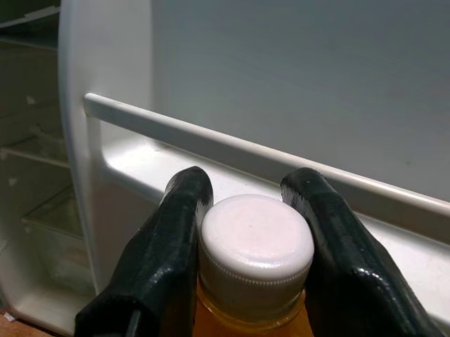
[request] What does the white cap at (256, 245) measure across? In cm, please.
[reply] Roughly 2.5cm.
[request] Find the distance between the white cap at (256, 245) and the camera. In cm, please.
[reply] The camera is 6.5cm from the white cap at (256, 245).
